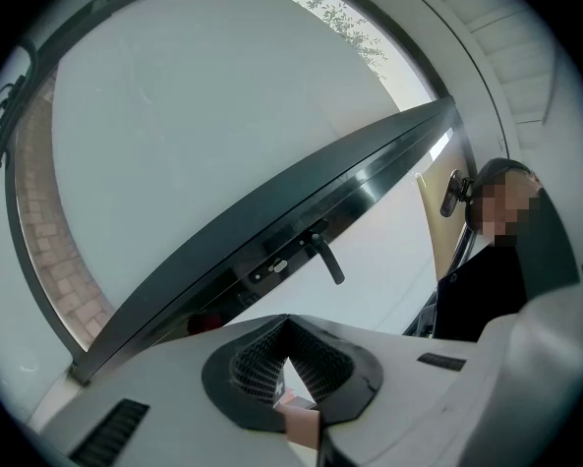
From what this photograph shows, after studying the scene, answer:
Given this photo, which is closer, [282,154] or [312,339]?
[312,339]

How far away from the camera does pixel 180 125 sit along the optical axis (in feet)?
0.907

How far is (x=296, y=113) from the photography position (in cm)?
34.4

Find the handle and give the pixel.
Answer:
(325,258)

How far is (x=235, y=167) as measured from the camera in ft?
1.015

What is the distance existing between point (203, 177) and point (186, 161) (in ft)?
0.200

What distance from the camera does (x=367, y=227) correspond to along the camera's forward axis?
0.410m

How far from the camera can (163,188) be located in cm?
27.2

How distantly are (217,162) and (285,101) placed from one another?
0.863ft

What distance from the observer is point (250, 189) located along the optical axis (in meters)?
0.319

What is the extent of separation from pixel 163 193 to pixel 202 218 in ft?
0.377

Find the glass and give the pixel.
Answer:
(193, 115)

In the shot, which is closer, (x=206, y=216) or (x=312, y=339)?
(x=312, y=339)

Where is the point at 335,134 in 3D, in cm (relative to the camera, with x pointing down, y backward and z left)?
(-28.2, -36.7, -12.5)

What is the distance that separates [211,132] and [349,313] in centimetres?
63.3

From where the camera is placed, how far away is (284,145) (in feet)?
1.096

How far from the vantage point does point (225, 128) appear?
30.5cm

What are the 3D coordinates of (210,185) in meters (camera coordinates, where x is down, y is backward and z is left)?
(-0.108, -0.299, 0.179)
